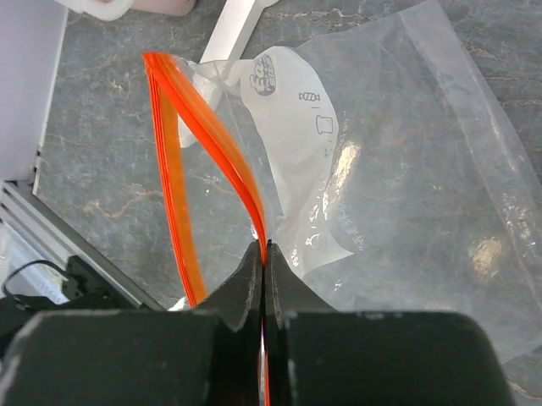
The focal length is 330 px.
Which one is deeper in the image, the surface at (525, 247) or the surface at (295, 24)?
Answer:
surface at (295, 24)
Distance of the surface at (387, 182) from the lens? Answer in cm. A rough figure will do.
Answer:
28
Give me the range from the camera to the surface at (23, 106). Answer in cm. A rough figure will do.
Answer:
53
